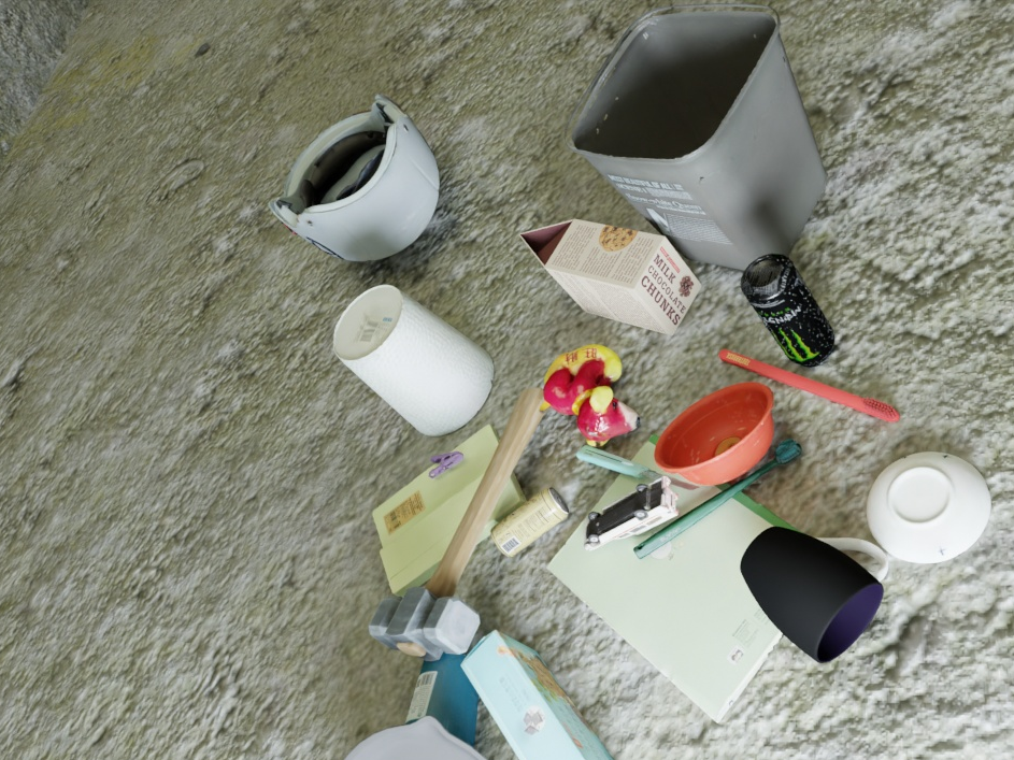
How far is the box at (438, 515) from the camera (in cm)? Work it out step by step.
Edge pixels: (386, 576), (514, 479)
Physical size ~ 18.5 cm
Apparent size = sqrt((514 - 386)**2 + (576 - 479)**2) = 161 px
Focal length ~ 990 px
Distance = focal length * physical size / apparent size = 990 * 18.5 / 161 = 113.8 cm
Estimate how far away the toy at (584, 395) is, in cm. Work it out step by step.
Edge pixels: (592, 345), (593, 446)
Physical size ~ 11.1 cm
Apparent size = sqrt((593 - 592)**2 + (446 - 345)**2) = 101 px
Distance = focal length * physical size / apparent size = 990 * 11.1 / 101 = 108.8 cm
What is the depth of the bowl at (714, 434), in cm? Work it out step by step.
Edge pixels: (654, 460), (773, 400)
Physical size ~ 12.8 cm
Apparent size = sqrt((773 - 654)**2 + (460 - 400)**2) = 133 px
Distance = focal length * physical size / apparent size = 990 * 12.8 / 133 = 95.3 cm
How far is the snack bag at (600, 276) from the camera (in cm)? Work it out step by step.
Edge pixels: (521, 237), (700, 287)
Physical size ~ 21.5 cm
Apparent size = sqrt((700 - 521)**2 + (287 - 237)**2) = 186 px
Distance = focal length * physical size / apparent size = 990 * 21.5 / 186 = 114.4 cm
